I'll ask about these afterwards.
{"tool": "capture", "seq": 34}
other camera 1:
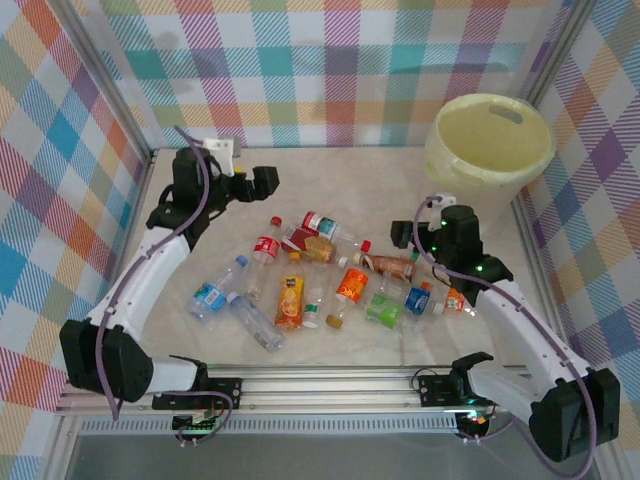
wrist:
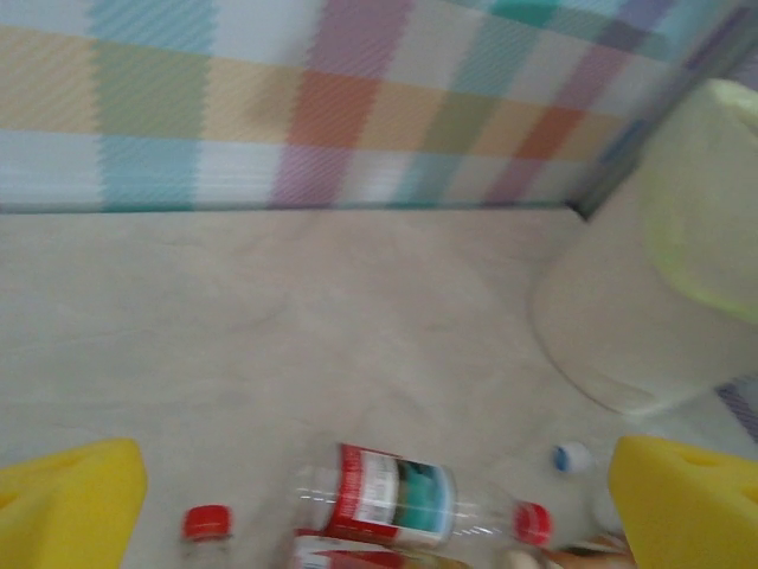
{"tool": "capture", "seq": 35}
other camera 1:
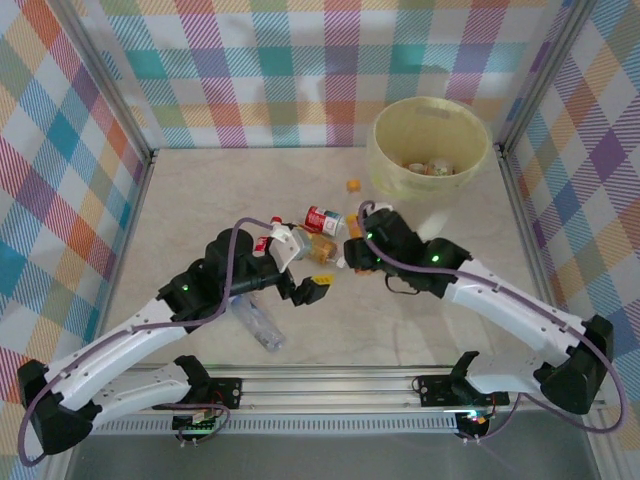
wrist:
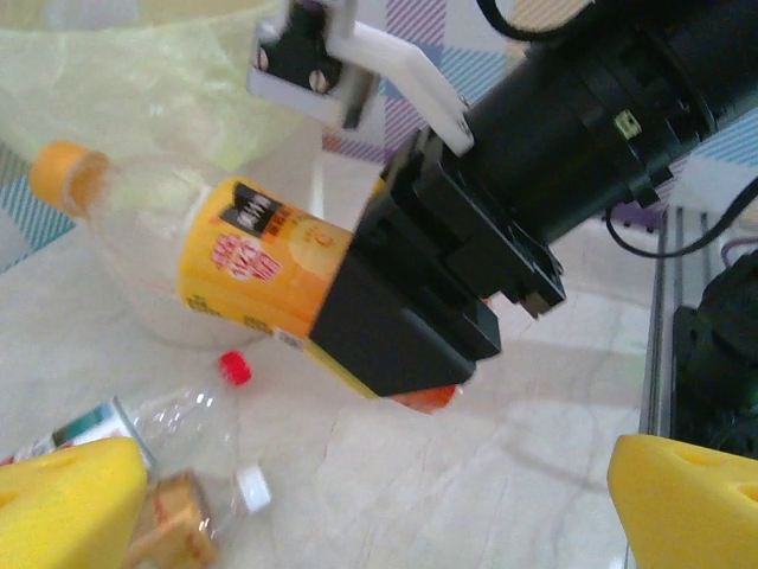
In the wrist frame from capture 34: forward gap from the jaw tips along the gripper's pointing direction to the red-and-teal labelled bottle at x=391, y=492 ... 16.3cm
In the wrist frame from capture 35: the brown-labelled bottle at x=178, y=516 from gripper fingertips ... 26.1cm
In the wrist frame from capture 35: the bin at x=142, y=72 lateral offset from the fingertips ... 13.0cm to the left
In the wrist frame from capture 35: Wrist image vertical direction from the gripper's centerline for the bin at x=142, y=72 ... up
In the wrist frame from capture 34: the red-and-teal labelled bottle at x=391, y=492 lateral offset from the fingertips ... 1.3cm to the right
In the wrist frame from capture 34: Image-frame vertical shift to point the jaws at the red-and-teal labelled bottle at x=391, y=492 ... down
